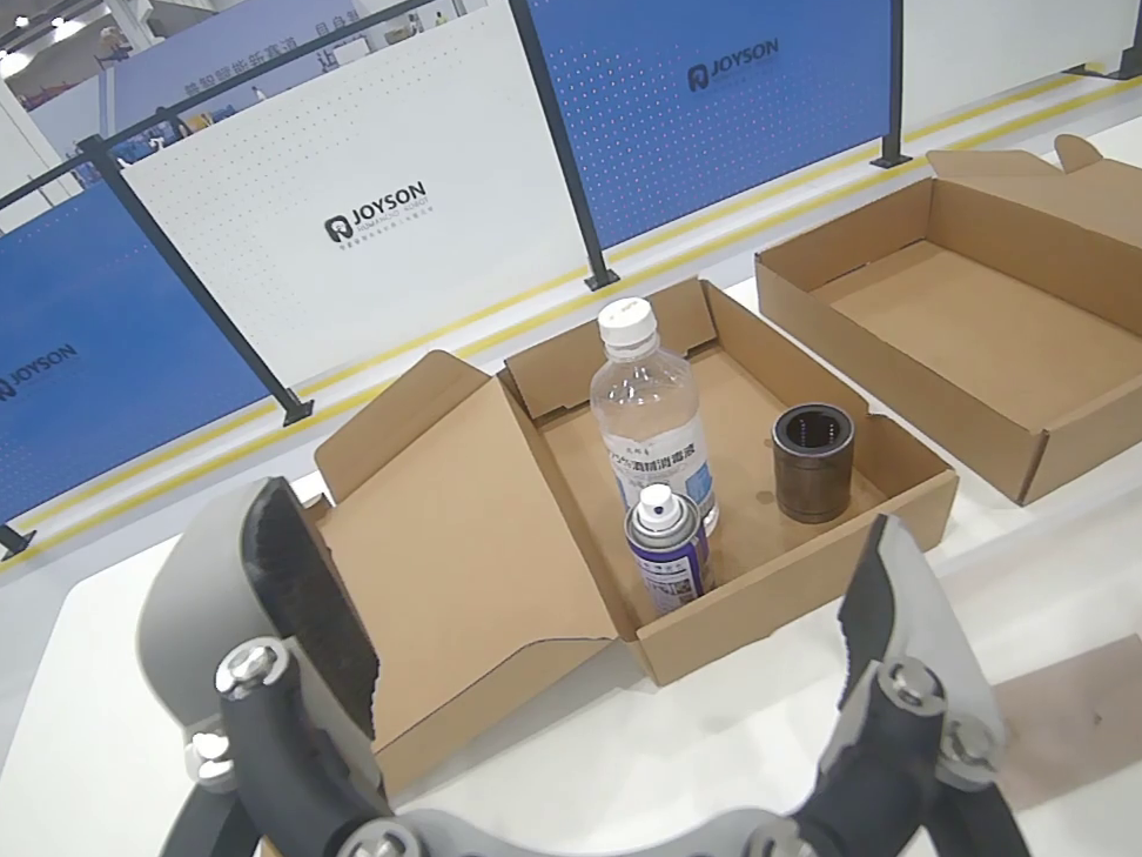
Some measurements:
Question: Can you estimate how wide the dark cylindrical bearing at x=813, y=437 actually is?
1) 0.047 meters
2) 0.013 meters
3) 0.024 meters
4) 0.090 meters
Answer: 1) 0.047 meters

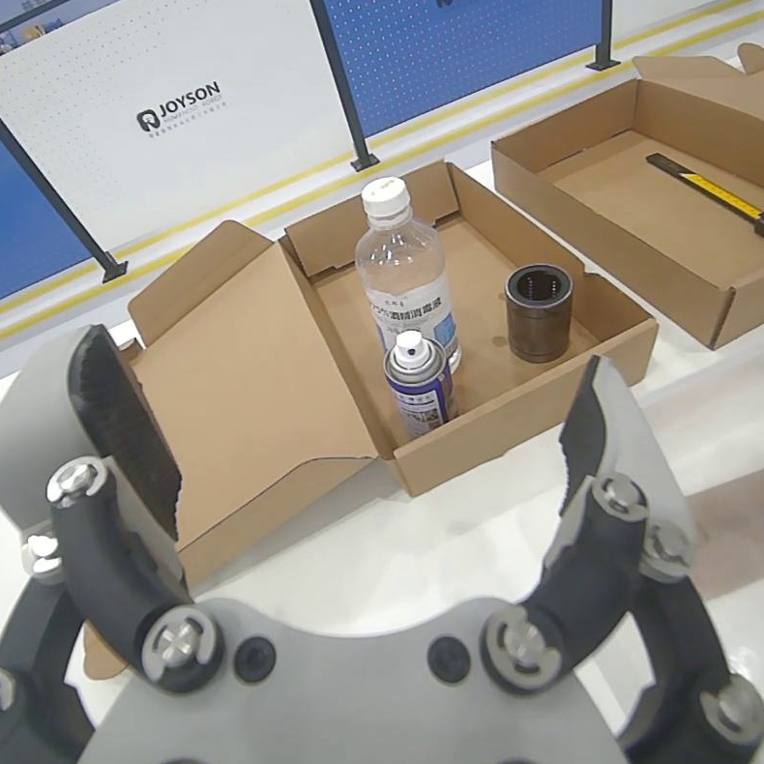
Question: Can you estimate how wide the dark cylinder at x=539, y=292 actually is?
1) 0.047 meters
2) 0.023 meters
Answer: 1) 0.047 meters

